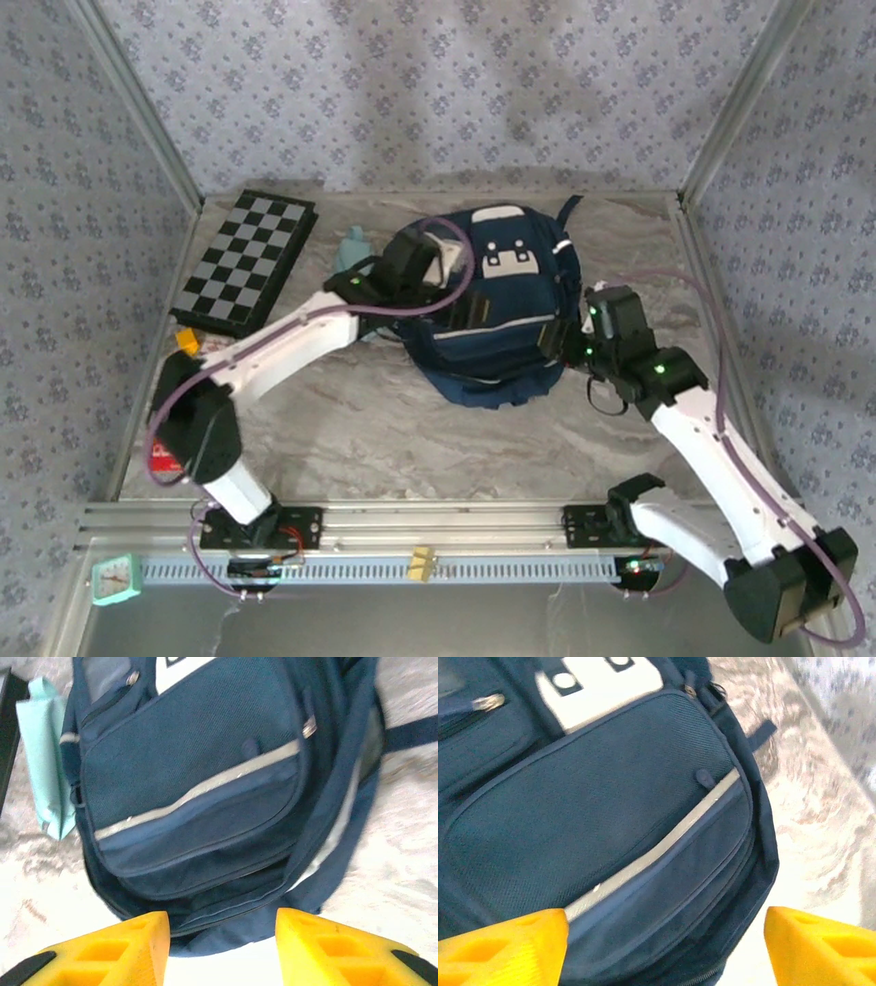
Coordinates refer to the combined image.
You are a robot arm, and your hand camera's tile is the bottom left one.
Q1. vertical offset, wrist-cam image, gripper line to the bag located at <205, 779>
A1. up 6mm

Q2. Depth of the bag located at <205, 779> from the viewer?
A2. 231mm

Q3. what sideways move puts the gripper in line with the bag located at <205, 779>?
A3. left 13mm

